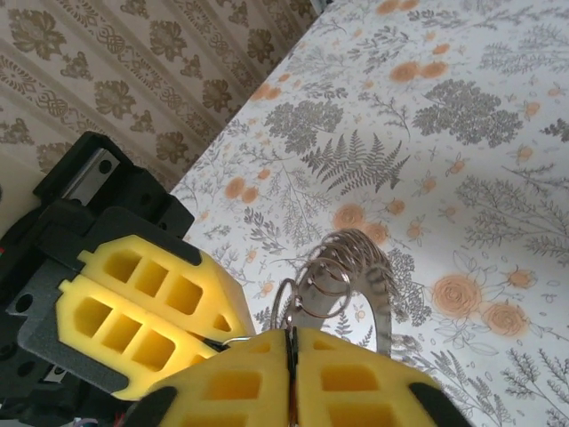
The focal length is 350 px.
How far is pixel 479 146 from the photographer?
1.238 ft

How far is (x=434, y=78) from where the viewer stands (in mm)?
457

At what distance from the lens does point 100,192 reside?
0.149 meters

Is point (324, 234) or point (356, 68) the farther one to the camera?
point (356, 68)

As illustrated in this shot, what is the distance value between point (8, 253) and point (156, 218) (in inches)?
2.42

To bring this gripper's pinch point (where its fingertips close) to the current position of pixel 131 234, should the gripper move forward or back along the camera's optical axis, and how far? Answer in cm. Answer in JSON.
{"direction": "forward", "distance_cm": 2.6}

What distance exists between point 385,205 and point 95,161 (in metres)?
0.324

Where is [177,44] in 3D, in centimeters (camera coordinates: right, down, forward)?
(-20.1, -30.8, 63.0)

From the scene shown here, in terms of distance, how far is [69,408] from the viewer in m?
0.373

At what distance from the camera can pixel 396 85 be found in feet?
1.600

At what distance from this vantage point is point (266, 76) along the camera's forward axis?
30.12 inches

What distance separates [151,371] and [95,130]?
61.3 centimetres

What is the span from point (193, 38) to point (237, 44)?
0.095m

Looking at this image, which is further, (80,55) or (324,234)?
(80,55)

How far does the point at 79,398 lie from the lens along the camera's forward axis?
38.5cm

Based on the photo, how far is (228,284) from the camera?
12.2 centimetres

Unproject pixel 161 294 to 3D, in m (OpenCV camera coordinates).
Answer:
(-0.041, 0.027, 0.113)

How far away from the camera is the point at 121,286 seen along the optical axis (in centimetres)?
11.3

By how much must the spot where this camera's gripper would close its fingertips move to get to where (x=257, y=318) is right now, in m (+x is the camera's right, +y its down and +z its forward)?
(-0.037, 0.090, 0.322)

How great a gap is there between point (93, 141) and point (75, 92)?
52.7cm

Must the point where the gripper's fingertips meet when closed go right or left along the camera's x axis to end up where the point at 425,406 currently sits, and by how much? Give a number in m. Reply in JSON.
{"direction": "right", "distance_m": 0.021}

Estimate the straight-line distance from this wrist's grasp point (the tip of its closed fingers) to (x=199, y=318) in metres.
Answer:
0.035

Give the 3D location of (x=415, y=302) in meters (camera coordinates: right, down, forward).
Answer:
(0.124, 0.085, 0.333)

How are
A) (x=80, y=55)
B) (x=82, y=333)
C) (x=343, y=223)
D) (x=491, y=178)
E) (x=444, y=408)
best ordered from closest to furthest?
(x=444, y=408)
(x=82, y=333)
(x=491, y=178)
(x=343, y=223)
(x=80, y=55)

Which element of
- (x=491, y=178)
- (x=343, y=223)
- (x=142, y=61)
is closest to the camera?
(x=491, y=178)

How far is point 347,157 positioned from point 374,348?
0.247m

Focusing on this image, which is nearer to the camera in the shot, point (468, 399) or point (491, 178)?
point (468, 399)
